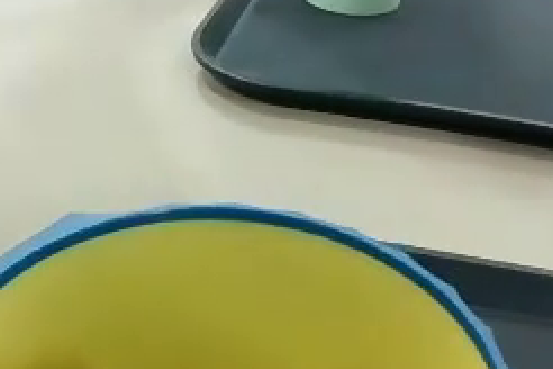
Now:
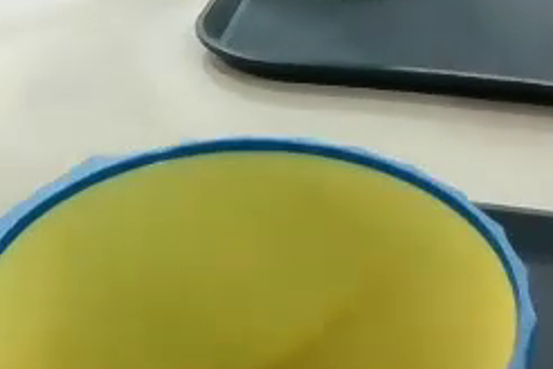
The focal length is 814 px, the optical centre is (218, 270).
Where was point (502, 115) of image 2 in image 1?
[502, 157]
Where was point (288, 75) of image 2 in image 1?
[284, 100]
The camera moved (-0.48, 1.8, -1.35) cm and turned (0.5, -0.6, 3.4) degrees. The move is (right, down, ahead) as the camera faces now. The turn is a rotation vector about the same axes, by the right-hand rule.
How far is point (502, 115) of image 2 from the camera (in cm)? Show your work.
Match in image 1: (502, 157)
Lens distortion: too large to triangulate
Depth ≈ 39.2 cm
